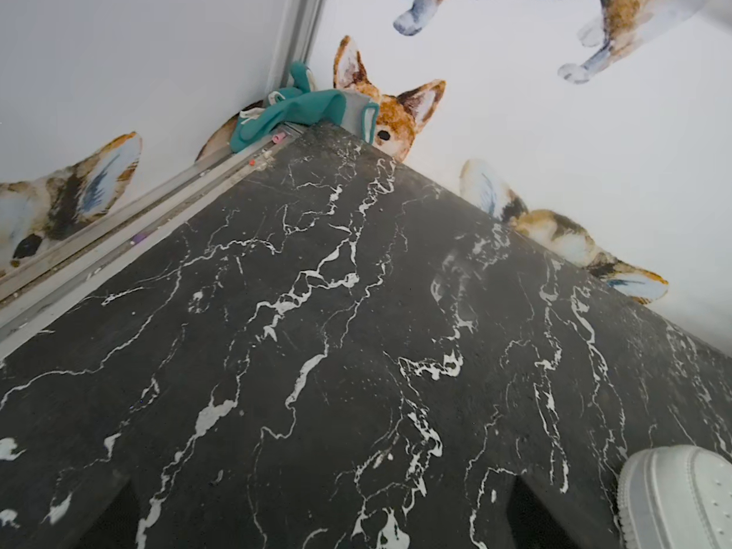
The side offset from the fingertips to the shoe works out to 9 inches to the right.
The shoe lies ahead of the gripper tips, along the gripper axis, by 4 inches.
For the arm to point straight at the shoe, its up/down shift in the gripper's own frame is 6 inches down.
